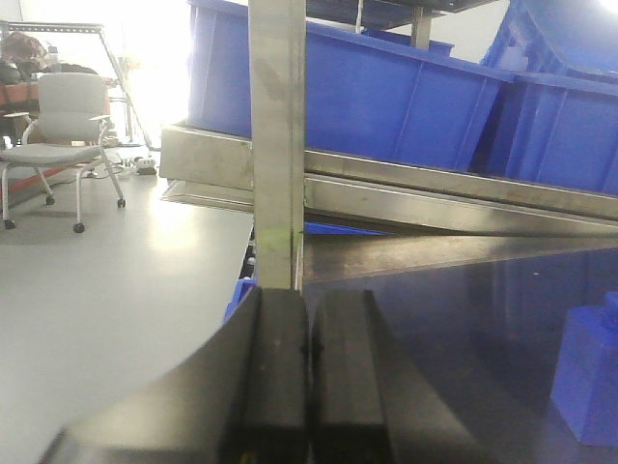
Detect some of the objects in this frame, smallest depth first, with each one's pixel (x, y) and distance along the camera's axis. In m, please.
- blue plastic box: [584, 392], 0.281 m
- metal shelving rack: [272, 176], 0.583 m
- blue plastic box: [314, 228], 0.629 m
- large blue storage bin: [552, 130], 0.659 m
- large blue storage bin: [377, 99], 0.685 m
- blue plastic box: [571, 38], 0.915 m

